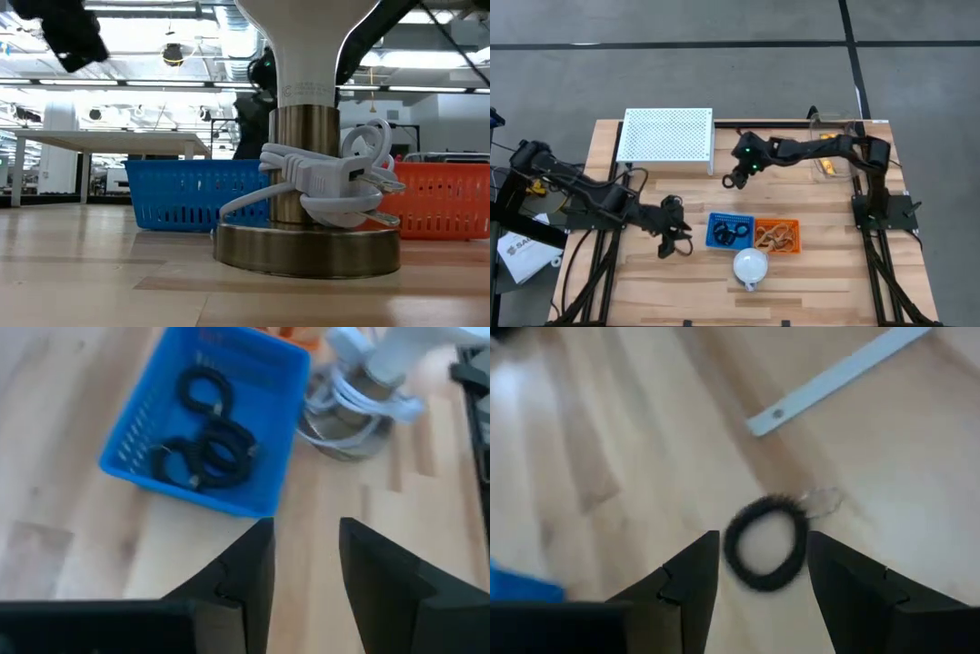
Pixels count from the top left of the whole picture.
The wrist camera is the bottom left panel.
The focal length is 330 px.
1. left or right to line up w/ the blue basket @ x=134, y=440?
Left
2. Advance the TCP 7.4 centimetres along its approach direction: would it remain short of the blue basket @ x=134, y=440? Yes or no?
Yes
